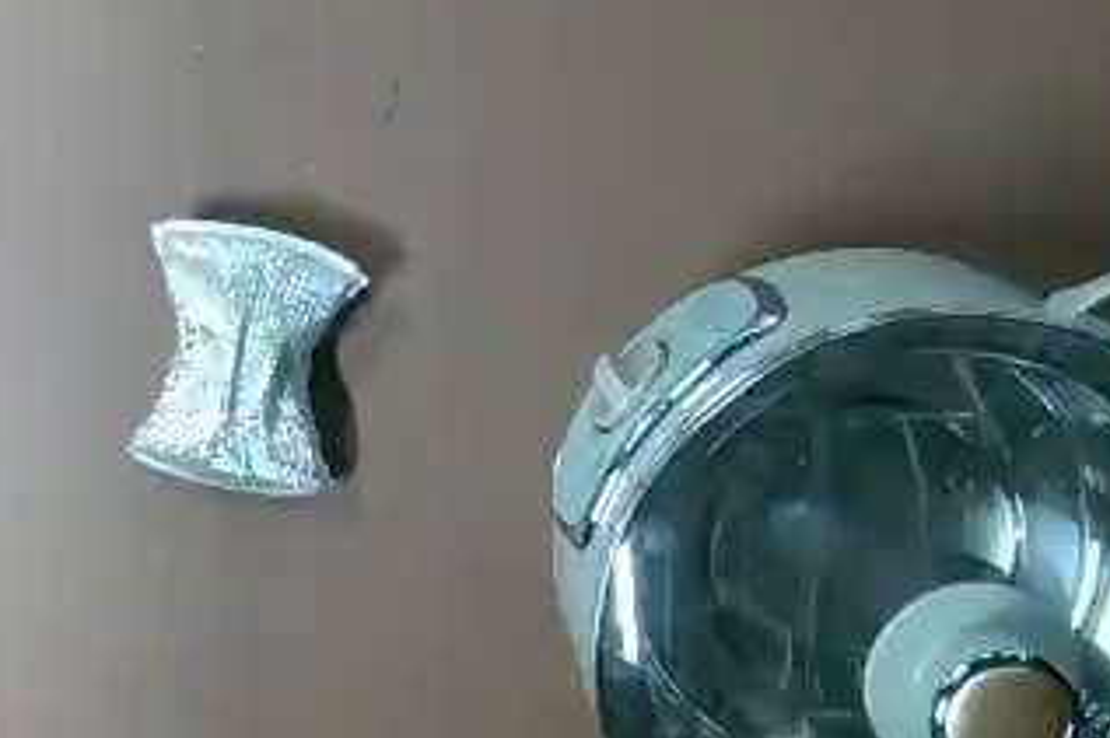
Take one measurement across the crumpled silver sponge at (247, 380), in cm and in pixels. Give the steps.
True size: about 11.8 cm
Edges: (235, 490), (265, 226)
Apparent size = sqrt((265 - 235)^2 + (490 - 226)^2) = 266 px
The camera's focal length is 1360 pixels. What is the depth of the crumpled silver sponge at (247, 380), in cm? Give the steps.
Depth = focal length * true size / apparent size = 1360 * 11.8 / 266 = 60.3 cm
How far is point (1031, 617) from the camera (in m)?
0.431
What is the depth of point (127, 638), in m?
0.630
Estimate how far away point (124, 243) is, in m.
0.599
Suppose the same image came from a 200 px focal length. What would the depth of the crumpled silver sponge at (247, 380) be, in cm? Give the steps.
Depth = focal length * true size / apparent size = 200 * 11.8 / 266 = 8.9 cm
